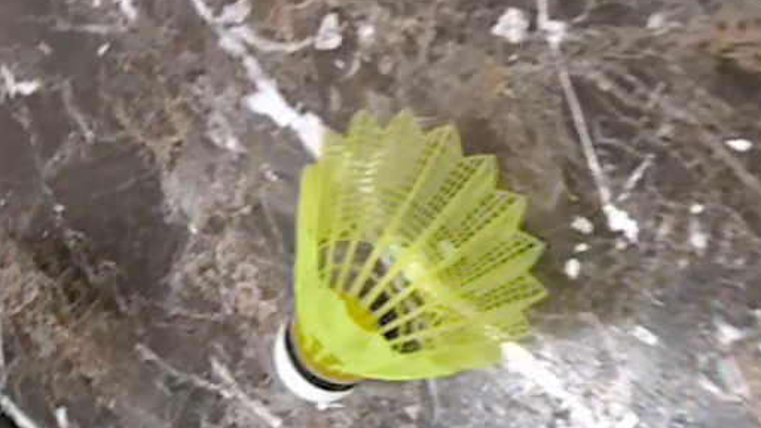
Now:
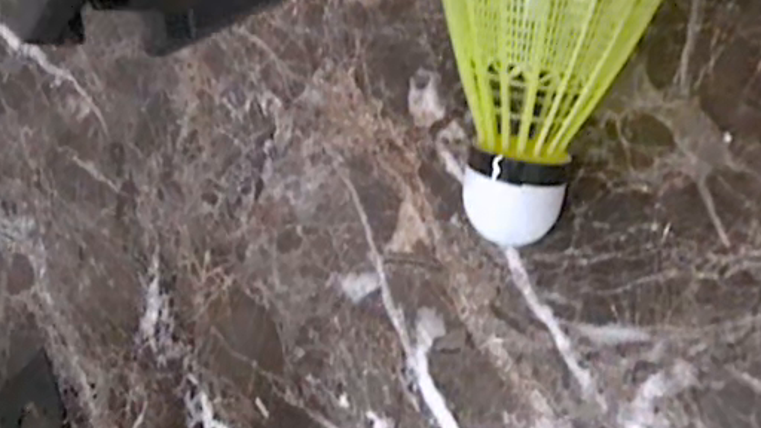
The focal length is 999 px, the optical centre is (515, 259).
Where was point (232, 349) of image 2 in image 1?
[15, 16]
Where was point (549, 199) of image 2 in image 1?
out of view
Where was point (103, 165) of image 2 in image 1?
out of view
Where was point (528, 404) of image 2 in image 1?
out of view
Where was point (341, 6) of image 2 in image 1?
out of view
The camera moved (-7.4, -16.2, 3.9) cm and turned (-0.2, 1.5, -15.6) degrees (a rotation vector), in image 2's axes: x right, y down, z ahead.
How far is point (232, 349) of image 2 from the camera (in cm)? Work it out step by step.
In image 1: (15, 16)
Lens distortion: small, but non-square pixels can throw off triangulation
Estimated depth ~ 32.9 cm
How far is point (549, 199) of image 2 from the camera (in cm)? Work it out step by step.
In image 1: out of view, so can't triangulate
Estimated depth ~ 25.4 cm
